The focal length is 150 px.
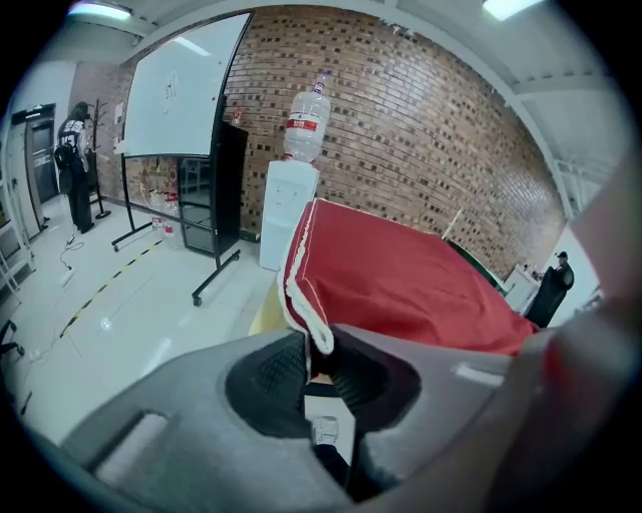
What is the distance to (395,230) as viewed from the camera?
48.9 centimetres

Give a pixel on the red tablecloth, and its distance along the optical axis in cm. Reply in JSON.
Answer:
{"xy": [411, 286], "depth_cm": 22.6}

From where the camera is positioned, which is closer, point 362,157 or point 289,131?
point 289,131

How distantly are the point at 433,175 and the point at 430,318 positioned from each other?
1.50 m

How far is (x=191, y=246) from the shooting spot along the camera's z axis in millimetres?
1137

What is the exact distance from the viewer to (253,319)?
852 millimetres

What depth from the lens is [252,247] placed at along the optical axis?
1448 mm

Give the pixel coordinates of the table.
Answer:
(263, 316)

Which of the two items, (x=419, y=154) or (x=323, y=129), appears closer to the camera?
(x=323, y=129)

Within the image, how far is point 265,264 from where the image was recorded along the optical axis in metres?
1.22

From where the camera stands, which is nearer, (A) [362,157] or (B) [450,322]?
(B) [450,322]

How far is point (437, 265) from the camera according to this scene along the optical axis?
0.34 m

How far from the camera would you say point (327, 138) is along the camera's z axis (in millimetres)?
1039

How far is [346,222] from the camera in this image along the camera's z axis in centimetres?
40.9

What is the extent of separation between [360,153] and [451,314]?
1.28 m

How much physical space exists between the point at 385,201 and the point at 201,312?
5.407 ft

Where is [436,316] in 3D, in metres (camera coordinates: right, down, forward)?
(0.165, 0.090, 0.176)

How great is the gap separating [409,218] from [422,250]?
114.4 centimetres

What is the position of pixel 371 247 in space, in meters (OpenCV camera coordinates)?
(0.108, -0.011, 0.310)
